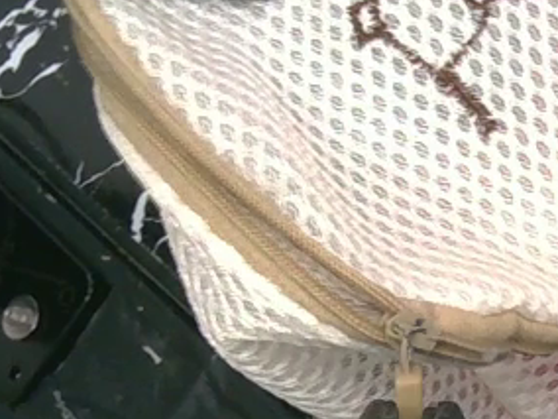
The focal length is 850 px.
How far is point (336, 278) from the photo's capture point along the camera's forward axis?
5.70 inches

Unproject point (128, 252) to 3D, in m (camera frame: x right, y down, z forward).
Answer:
(-0.062, 0.019, 0.384)

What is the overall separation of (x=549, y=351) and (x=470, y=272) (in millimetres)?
20

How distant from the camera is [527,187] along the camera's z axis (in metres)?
0.158

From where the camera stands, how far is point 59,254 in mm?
396

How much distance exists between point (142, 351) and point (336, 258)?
236mm

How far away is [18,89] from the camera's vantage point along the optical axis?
0.448 meters

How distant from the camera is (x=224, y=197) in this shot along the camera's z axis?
15.2 cm

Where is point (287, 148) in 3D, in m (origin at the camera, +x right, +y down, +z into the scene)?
(0.002, -0.011, 0.159)

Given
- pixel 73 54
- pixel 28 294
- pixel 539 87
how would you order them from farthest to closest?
pixel 73 54, pixel 28 294, pixel 539 87

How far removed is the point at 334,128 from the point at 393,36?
0.023 m

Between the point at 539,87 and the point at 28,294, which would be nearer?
the point at 539,87

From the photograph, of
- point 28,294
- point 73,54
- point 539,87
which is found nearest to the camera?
point 539,87

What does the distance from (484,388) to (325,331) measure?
0.123 feet

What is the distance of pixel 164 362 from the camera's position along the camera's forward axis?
14.12 inches

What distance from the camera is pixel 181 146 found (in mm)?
154

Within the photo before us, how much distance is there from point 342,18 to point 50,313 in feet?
0.839

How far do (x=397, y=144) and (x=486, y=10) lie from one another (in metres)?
0.033

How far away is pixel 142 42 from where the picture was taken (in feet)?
0.541

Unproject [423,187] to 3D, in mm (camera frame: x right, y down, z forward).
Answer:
(27, -4, 160)

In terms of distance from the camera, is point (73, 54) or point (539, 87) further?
point (73, 54)

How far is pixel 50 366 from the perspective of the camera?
385mm
